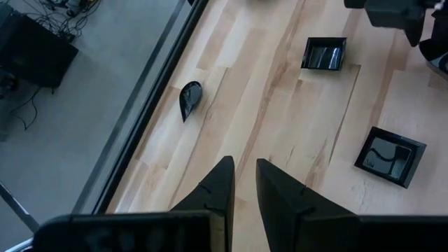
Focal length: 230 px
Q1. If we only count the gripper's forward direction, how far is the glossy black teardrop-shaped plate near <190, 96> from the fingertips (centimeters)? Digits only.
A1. 35.4

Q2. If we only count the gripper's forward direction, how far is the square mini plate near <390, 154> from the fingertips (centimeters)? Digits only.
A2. 17.0

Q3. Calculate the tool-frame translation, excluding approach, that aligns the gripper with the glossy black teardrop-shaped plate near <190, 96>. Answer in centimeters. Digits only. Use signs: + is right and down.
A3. (-8.2, 4.2)

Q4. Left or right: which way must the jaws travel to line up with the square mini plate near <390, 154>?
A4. right

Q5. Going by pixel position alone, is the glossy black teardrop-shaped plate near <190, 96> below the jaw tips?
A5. no

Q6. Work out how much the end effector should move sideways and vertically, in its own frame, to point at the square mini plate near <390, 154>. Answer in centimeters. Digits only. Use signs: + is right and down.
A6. (20.6, 7.8)

